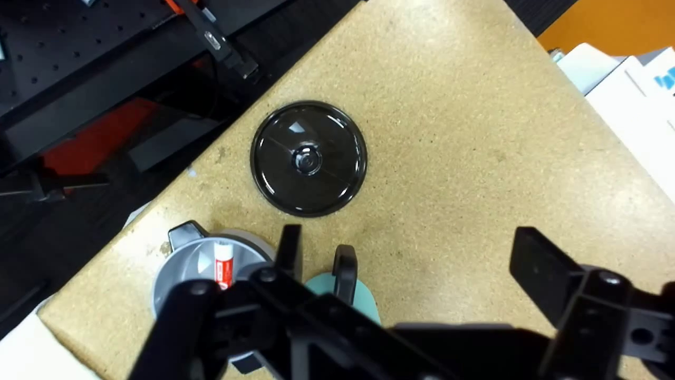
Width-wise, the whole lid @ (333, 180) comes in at 12.2 centimeters.
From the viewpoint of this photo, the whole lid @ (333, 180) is 40.9 centimeters away.
